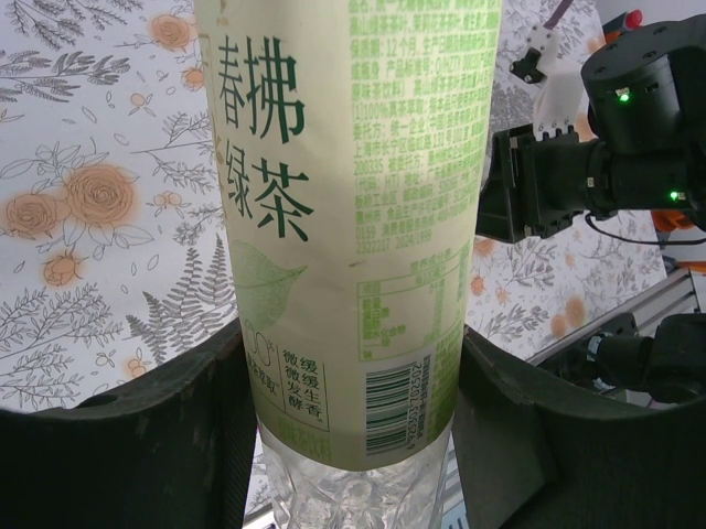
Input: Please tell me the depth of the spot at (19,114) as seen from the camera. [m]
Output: About 0.28 metres
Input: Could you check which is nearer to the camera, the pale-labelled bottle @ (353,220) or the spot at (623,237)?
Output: The pale-labelled bottle @ (353,220)
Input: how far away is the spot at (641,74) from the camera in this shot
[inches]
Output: About 10 inches
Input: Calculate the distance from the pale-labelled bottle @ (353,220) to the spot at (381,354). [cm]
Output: About 3 centimetres
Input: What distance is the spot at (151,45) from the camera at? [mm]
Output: About 326 millimetres
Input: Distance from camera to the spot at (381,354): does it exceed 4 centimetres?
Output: Yes
